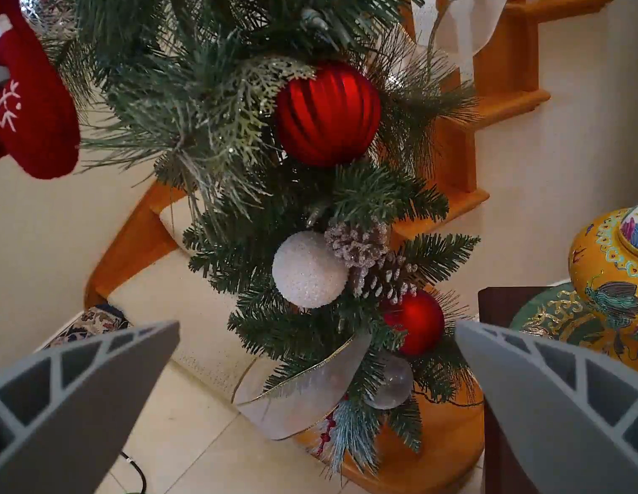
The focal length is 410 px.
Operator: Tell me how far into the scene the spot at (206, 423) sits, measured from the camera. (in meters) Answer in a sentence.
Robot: The depth of the spot at (206, 423) is 1.27 meters.
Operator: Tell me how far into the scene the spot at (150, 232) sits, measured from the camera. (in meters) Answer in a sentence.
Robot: The depth of the spot at (150, 232) is 1.76 meters.
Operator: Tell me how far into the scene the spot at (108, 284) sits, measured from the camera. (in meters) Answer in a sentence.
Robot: The depth of the spot at (108, 284) is 1.70 meters.
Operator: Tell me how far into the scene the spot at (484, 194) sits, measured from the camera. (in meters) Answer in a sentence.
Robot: The depth of the spot at (484, 194) is 0.93 meters.
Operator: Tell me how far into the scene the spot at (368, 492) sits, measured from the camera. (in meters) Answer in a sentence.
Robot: The depth of the spot at (368, 492) is 0.99 meters.
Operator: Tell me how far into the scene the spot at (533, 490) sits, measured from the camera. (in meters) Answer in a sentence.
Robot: The depth of the spot at (533, 490) is 0.32 meters.
